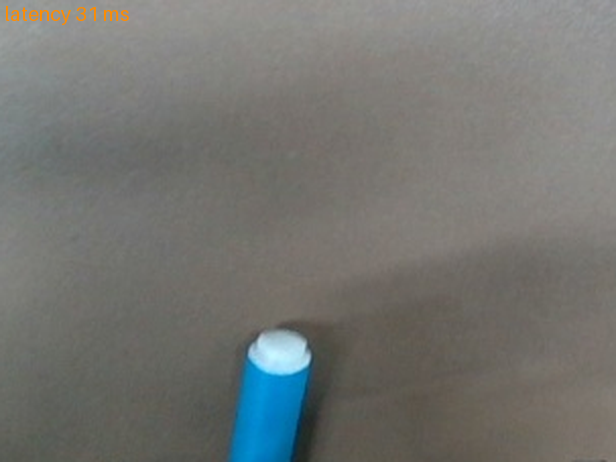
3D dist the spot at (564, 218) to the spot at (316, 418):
0.083 meters
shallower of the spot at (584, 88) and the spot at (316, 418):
the spot at (584, 88)
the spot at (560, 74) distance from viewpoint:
0.178 meters
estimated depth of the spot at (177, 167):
0.197 meters
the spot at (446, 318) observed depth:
0.199 meters
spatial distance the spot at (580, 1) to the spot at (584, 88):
0.020 meters
